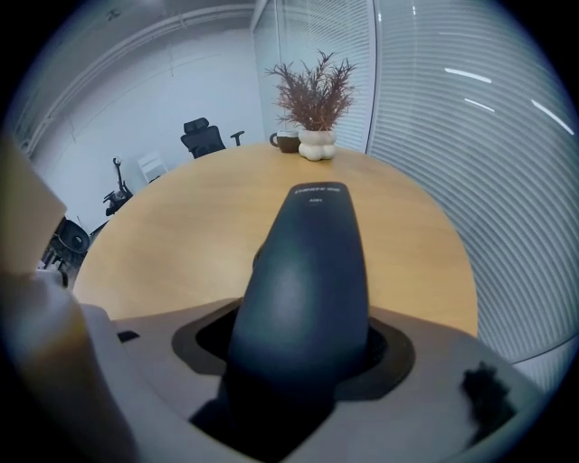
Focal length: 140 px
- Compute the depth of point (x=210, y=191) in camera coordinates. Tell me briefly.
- Maybe 28.0 cm.
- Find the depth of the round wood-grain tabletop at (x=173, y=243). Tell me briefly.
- Close to 17.3 cm.
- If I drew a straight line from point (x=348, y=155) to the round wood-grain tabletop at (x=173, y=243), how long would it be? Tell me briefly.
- It comes to 53.1 cm.
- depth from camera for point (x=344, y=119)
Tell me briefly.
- It's about 49.7 cm away.
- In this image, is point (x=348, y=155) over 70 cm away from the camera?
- no
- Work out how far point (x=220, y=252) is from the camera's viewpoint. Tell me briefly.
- 15.9 cm.
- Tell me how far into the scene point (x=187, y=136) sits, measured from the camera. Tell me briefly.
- It's 126.1 cm away.
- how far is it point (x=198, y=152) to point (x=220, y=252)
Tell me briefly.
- My estimate is 192.4 cm.
